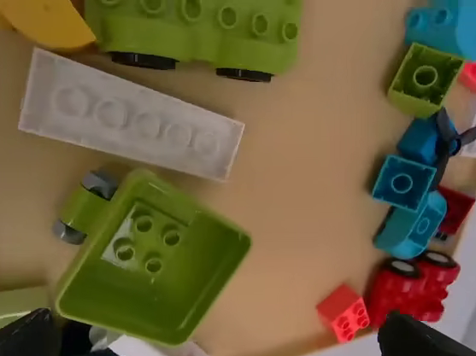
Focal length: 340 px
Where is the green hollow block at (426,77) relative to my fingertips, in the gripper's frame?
13.1 centimeters to the right, 5.5 centimeters up, 15.2 centimeters forward
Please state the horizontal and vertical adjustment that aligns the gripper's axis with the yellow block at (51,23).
5.4 centimeters to the left, 7.9 centimeters up
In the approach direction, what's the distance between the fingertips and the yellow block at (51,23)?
5.4 centimeters
